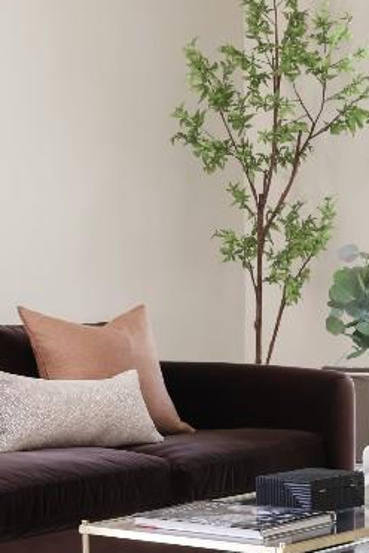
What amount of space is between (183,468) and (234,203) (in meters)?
2.00

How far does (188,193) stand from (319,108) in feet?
2.20

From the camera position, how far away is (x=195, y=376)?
15.1 ft

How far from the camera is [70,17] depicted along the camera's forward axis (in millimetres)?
5120

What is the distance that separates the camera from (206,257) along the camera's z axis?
225 inches

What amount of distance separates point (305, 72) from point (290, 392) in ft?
5.47

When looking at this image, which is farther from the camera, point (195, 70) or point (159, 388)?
point (195, 70)

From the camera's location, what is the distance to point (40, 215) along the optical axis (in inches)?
196

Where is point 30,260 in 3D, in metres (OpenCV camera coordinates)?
(-0.56, -0.06, 4.94)

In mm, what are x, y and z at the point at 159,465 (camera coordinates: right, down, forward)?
(-68, 526, 3754)

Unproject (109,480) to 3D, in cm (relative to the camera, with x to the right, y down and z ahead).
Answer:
(-20, 54, 357)

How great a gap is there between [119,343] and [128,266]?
1.02 metres

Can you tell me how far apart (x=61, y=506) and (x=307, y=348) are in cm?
248

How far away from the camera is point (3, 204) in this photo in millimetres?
4845

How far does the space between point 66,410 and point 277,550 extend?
1.67m

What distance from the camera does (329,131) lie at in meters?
5.40

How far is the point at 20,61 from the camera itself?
4.93 meters

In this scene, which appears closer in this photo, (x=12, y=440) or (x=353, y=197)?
(x=12, y=440)

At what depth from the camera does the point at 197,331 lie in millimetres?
5668

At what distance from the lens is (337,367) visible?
217 inches
